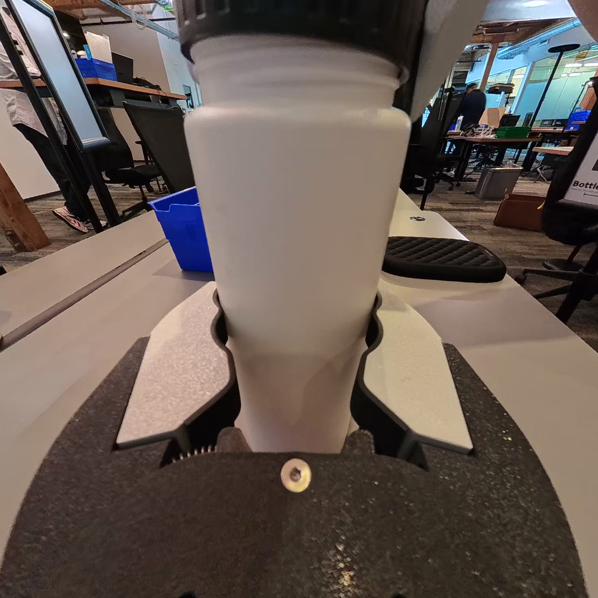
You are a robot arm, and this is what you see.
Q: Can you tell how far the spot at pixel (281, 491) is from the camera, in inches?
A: approx. 1.9 in
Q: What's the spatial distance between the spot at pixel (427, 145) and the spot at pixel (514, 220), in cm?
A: approx. 150.4 cm
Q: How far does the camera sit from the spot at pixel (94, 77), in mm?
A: approx. 1664 mm
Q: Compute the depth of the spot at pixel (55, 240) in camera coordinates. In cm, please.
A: approx. 248.0 cm
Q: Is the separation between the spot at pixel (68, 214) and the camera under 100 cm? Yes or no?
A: no
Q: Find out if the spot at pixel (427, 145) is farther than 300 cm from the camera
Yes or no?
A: no
